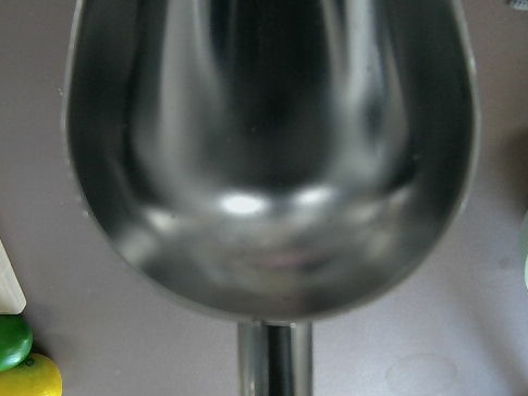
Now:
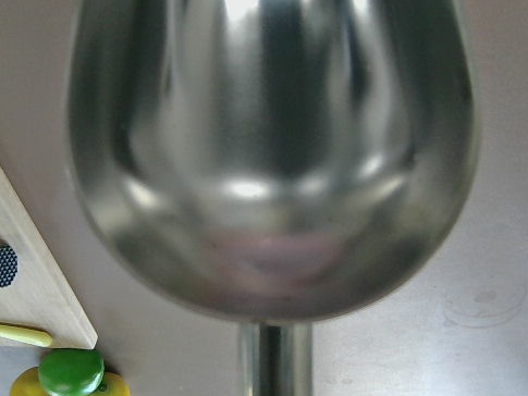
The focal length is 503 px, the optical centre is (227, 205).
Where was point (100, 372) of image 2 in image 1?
[28, 339]
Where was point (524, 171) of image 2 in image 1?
hidden
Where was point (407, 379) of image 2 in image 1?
[352, 333]
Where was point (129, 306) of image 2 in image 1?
[59, 254]
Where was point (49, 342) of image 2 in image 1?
out of view
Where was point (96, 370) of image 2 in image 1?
[23, 336]
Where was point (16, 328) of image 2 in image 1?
out of view
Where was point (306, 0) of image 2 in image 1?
out of view
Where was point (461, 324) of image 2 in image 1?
hidden
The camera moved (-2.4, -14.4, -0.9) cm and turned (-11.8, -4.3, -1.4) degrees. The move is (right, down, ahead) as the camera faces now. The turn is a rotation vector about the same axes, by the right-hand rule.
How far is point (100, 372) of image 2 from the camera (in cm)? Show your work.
Match in image 1: (28, 339)
Lens distortion: small
Corrected for the turn = (28, 339) rotated by (11.8, 4.3, 1.4) degrees = (74, 226)
Disparity in y = 226 - 372 = -146 px
Pixels from centre = 226 - 205 = 21 px
Depth = (focal length × move down - pixels from centre × move ahead) / disparity = (503 × (-14.4) - 21 × (-0.9)) / (-146) = (-7243.2 - (-18.9)) / (-146) = -7224.3 / (-146) = 49.5 cm
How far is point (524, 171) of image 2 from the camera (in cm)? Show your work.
Match in image 1: hidden, so can't triangulate
Estimated depth ≈ 30.4 cm
